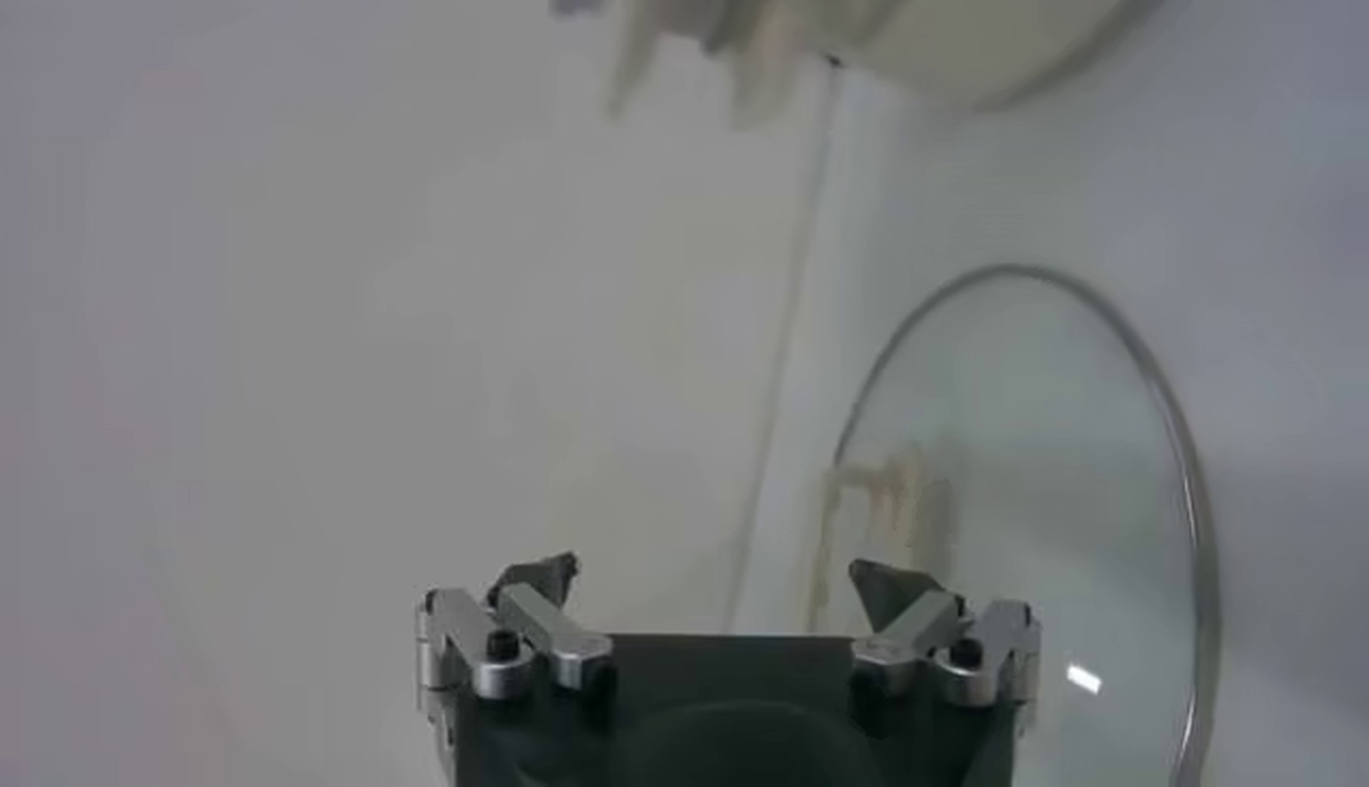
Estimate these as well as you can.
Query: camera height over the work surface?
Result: 19.3cm.
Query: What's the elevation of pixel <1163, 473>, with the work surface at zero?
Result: 0.0cm.
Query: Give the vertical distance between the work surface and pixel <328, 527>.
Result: 36.9cm.
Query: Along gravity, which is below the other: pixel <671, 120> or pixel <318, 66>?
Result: Pixel <671, 120>.
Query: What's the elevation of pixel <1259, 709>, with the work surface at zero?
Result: 0.0cm.
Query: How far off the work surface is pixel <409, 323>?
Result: 32.1cm.
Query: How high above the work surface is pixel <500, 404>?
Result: 23.7cm.
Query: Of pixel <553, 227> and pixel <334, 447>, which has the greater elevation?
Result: Pixel <334, 447>.
